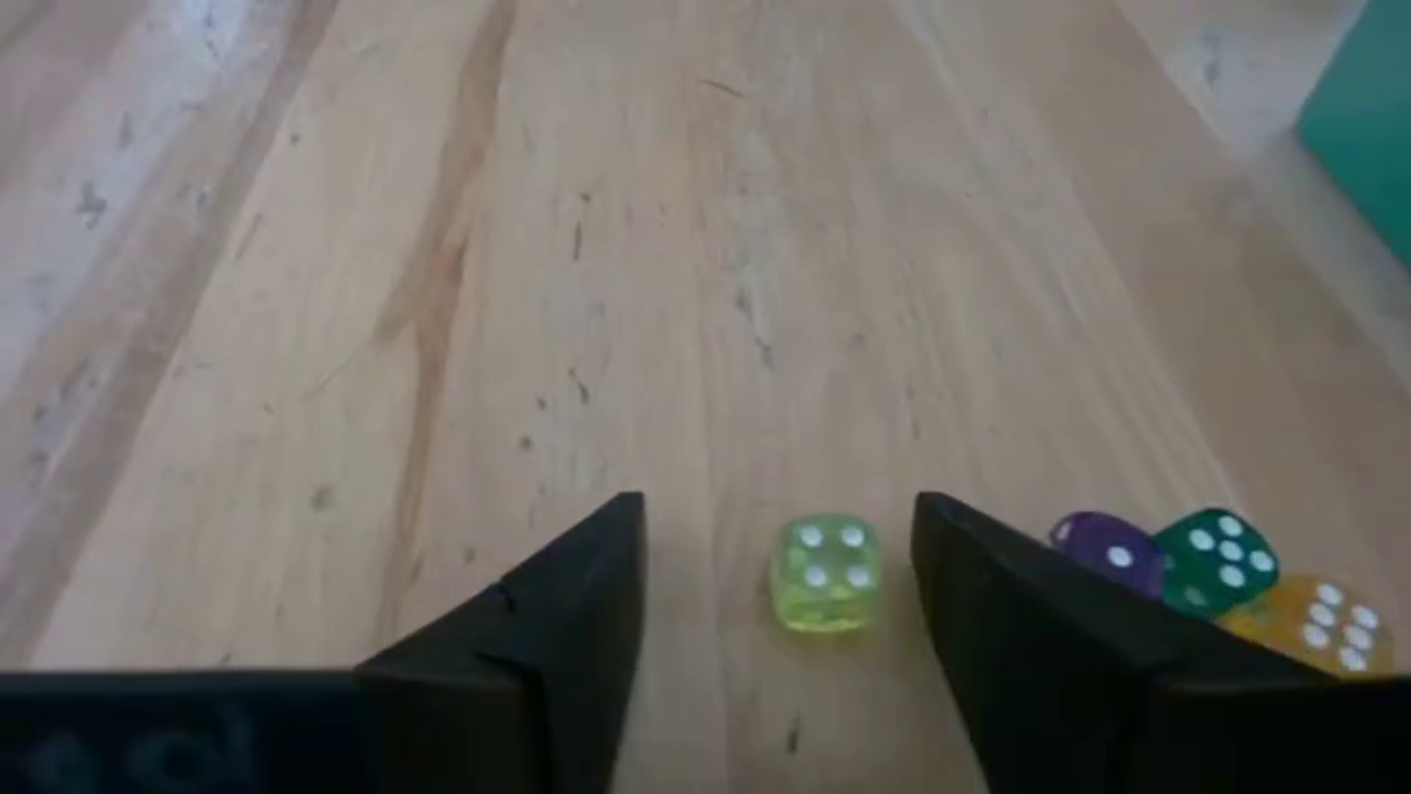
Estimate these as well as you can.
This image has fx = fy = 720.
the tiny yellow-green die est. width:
15 mm
